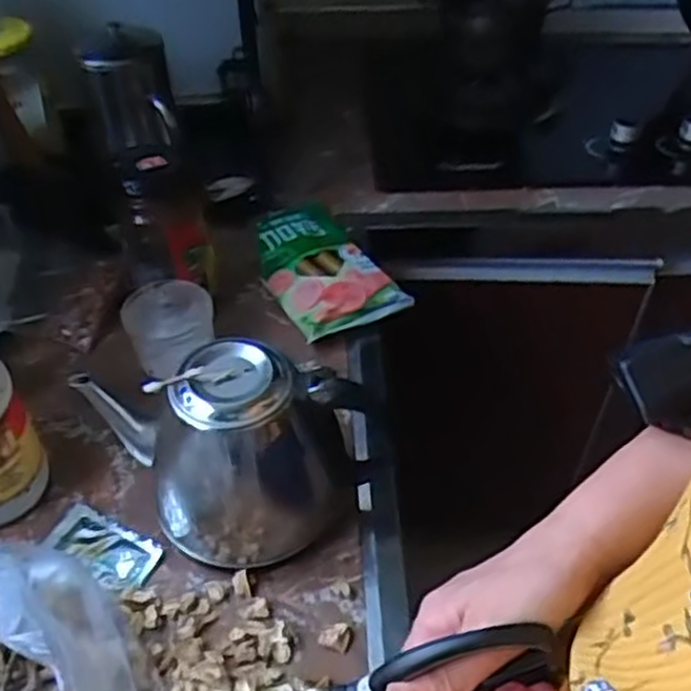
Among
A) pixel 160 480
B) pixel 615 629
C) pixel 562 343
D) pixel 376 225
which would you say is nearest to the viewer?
pixel 615 629

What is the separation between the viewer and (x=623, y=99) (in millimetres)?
1108

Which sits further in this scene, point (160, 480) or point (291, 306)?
point (291, 306)

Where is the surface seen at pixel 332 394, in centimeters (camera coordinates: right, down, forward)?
(-0.9, 3.3, 50.7)

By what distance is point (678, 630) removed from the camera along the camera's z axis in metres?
0.272

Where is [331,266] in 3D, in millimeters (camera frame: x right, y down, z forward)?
(-14, -80, 775)

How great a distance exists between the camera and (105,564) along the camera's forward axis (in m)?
0.565

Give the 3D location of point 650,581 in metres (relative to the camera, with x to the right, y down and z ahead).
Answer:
(0.119, 0.092, 0.294)

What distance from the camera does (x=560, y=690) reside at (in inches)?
13.61

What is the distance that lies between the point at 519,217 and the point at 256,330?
1.166 feet

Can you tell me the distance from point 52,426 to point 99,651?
24.1 centimetres

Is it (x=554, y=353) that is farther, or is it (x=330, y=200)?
(x=554, y=353)

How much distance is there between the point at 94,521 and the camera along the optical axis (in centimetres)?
59.2

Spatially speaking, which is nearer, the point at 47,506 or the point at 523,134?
the point at 47,506

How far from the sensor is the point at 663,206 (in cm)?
91.8

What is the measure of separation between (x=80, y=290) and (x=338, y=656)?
1.423 feet

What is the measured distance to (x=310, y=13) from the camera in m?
1.145

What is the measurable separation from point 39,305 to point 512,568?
554 millimetres

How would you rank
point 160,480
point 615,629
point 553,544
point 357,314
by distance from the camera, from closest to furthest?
point 615,629, point 553,544, point 160,480, point 357,314

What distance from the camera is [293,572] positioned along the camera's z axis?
1.839 ft

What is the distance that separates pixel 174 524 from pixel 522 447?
646mm

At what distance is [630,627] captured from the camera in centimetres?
30.3

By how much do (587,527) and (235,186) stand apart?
0.631 metres
